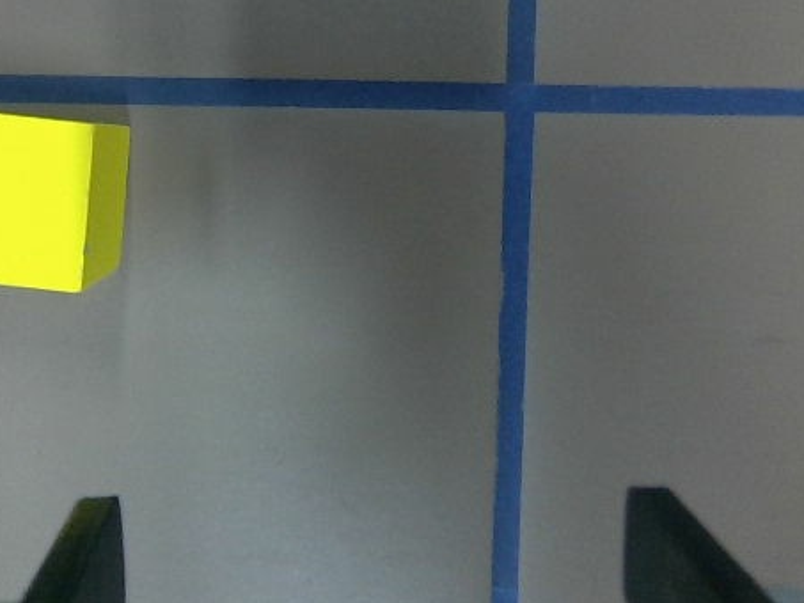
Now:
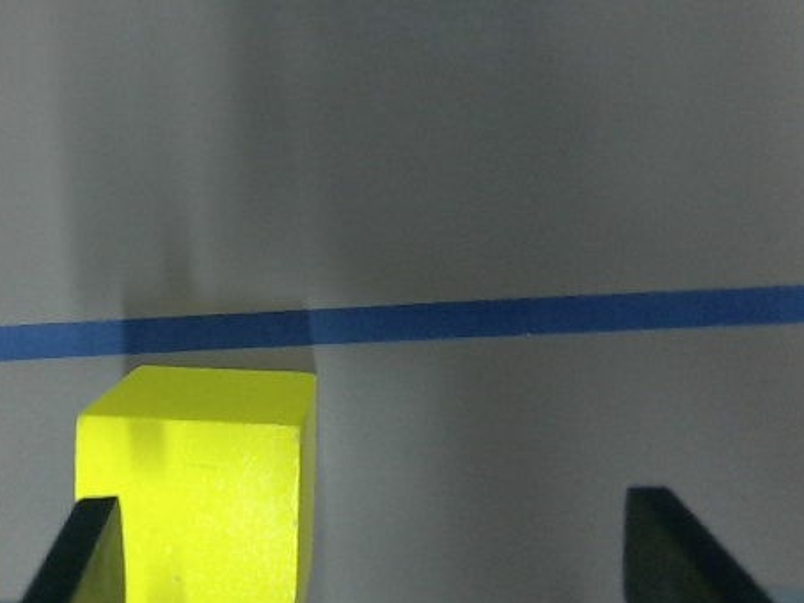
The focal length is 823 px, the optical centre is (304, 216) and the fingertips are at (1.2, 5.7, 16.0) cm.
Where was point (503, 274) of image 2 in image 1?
[276, 60]
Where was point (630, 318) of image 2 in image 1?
[369, 99]
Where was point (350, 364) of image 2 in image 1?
[157, 121]
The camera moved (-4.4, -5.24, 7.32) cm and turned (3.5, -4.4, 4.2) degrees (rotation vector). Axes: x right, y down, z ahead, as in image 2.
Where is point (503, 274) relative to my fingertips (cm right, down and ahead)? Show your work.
Match in image 1: (276, 60)
Lens distortion: small
Without the rotation = (276, 60) rotated by (-3.5, 4.4, -4.2) degrees = (330, 112)
Shift in x = 330 - 503 = -173 px
Pixels from centre = 330 - 304 = 26 px
Depth = (focal length * move right - pixels from centre * move ahead) / shift = (823 * (-4.4) - 26 * 7.32) / (-173) = (-3621.2 - 190.32) / (-173) = -3811.52 / (-173) = 22.0 cm
Right of the camera = (x - centre x) * depth / focal length = (503 - 304) * 22.0 / 823 = 5.3 cm
Down from the camera = (y - centre y) * depth / focal length = (274 - 216) * 22.0 / 823 = 1.6 cm
Offset = (right, down, depth) - fingertips = (5.3, 1.6, 22.0) - (1.2, 5.7, 16.0) = (4.1, -4.1, 6.0) cm
Between the fingers? no
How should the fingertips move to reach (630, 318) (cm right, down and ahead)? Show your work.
Match in image 1: (369, 99)
Lens distortion: small
Without the rotation = (369, 99) rotated by (-3.5, 4.4, -4.2) degrees = (425, 142)
Shift in x = 425 - 630 = -205 px
Pixels from centre = 425 - 304 = 121 px
Depth = (focal length * move right - pixels from centre * move ahead) / shift = (823 * (-4.4) - 121 * 7.32) / (-205) = (-3621.2 - 885.72) / (-205) = -4506.92 / (-205) = 22.0 cm
Right of the camera = (x - centre x) * depth / focal length = (630 - 304) * 22.0 / 823 = 8.7 cm
Down from the camera = (y - centre y) * depth / focal length = (318 - 216) * 22.0 / 823 = 2.7 cm
Offset = (right, down, depth) - fingertips = (8.7, 2.7, 22.0) - (1.2, 5.7, 16.0) = (7.5, -3.0, 6.0) cm
Between the fingers? no
